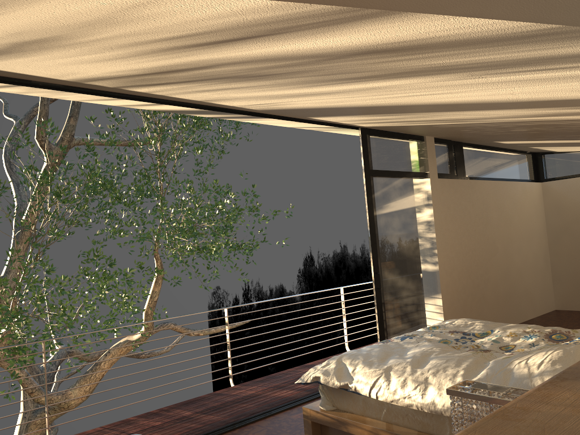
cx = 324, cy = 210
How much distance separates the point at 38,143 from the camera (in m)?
10.5

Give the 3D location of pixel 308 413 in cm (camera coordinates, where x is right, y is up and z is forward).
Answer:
(-11, -134, 331)

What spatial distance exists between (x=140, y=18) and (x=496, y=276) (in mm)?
5807

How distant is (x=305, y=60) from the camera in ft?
7.89

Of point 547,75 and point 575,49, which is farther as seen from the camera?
point 547,75

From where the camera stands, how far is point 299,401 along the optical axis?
430 centimetres

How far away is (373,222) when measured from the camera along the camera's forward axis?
16.7 feet

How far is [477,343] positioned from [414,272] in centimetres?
209

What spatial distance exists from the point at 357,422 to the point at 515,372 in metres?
1.01

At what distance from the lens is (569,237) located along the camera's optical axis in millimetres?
7537

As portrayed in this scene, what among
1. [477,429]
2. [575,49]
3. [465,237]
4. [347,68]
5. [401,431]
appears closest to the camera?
[477,429]

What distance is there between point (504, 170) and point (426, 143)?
2032mm

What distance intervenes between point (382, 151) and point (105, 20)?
3.73 m

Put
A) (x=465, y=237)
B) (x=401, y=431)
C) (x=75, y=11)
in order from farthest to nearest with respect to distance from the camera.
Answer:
1. (x=465, y=237)
2. (x=401, y=431)
3. (x=75, y=11)

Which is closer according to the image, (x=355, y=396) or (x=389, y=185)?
(x=355, y=396)

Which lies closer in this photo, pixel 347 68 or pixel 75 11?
pixel 75 11

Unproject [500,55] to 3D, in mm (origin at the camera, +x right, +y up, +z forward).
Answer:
(782, 685, 2224)

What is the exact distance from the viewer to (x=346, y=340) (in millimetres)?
6133

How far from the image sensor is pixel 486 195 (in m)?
6.63

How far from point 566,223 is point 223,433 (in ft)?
19.8

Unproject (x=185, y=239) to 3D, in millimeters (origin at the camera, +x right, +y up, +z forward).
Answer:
(-2214, -465, 7942)

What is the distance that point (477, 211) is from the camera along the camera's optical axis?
6.43m

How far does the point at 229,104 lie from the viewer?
3.83 m
